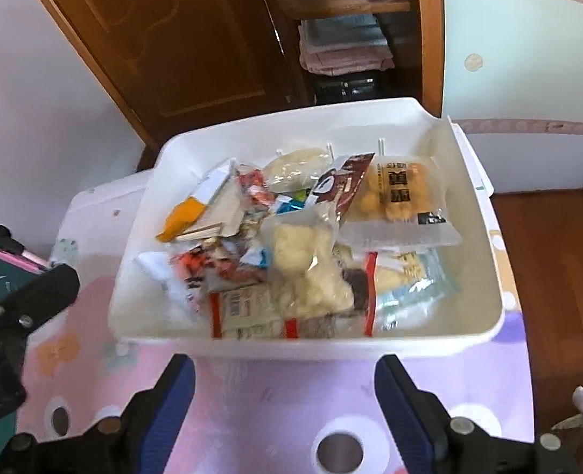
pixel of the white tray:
[472, 204]
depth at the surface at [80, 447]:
6 cm
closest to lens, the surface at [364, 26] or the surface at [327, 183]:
the surface at [327, 183]
